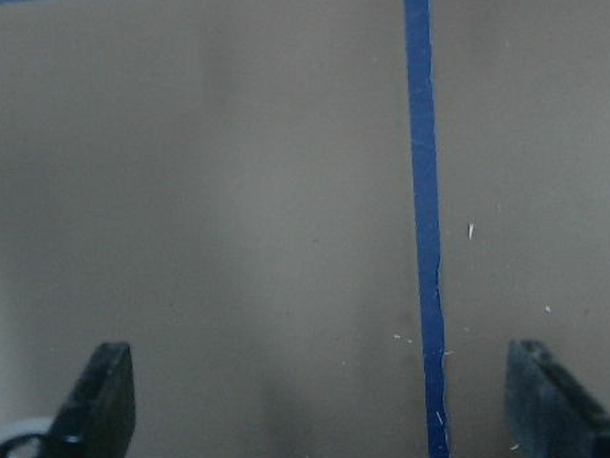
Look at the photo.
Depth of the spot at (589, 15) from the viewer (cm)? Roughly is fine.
24 cm
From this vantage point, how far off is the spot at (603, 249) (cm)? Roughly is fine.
27 cm
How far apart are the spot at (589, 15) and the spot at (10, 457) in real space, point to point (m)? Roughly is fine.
0.24 m
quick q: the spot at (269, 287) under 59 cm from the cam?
Yes
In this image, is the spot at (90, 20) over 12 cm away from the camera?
Yes
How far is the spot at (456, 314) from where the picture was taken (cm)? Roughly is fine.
27 cm
